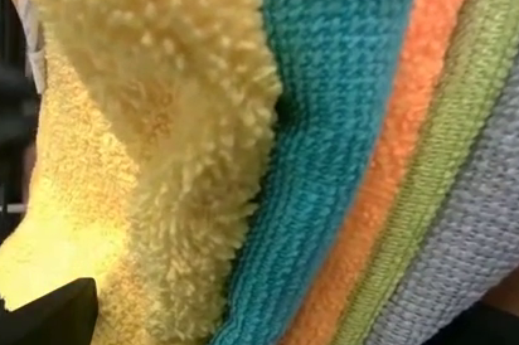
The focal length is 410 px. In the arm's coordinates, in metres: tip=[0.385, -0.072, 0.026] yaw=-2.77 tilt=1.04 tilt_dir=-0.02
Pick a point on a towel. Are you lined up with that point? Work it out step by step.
Towel: pixel (335, 33)
Going straight down, the gripper lands at: (249, 293)
Error right in the picture ≈ 0.044 m
Error up in the picture ≈ 0.047 m
Picture right, in the arm's axes = (cos(yaw), sin(yaw)) = (cos(-2.77), sin(-2.77)) = (-0.932, -0.363)
Picture up, in the arm's axes = (-sin(yaw), cos(yaw)) = (0.363, -0.932)
Move = error right * picture right + error up * picture up = 0.044 * (-0.932, -0.363) + 0.047 * (0.363, -0.932) = (-0.024, -0.060) m
Target = tip + move = (0.385, -0.072) + (-0.024, -0.060) = (0.361, -0.132) m
Distance to move = sqrt((-0.024)^2 + (-0.060)^2) = 0.065 m
Lined up (within 0.02 m)? 0.065 >= 0.02, so no
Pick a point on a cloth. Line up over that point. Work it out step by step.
Cloth: pixel (493, 16)
Going straight down, the gripper lands at: (249, 293)
Error right in the picture ≈ 0.057 m
Error up in the picture ≈ 0.050 m
Picture right, in the arm's axes = (cos(yaw), sin(yaw)) = (cos(-2.77), sin(-2.77)) = (-0.932, -0.363)
Picture up, in the arm's axes = (-sin(yaw), cos(yaw)) = (0.363, -0.932)
Move = error right * picture right + error up * picture up = 0.057 * (-0.932, -0.363) + 0.050 * (0.363, -0.932) = (-0.035, -0.067) m
Target = tip + move = (0.385, -0.072) + (-0.035, -0.067) = (0.350, -0.139) m
Distance to move = sqrt((-0.035)^2 + (-0.067)^2) = 0.076 m
Lined up before moving (within 0.02 m)? 0.076 >= 0.02, so no
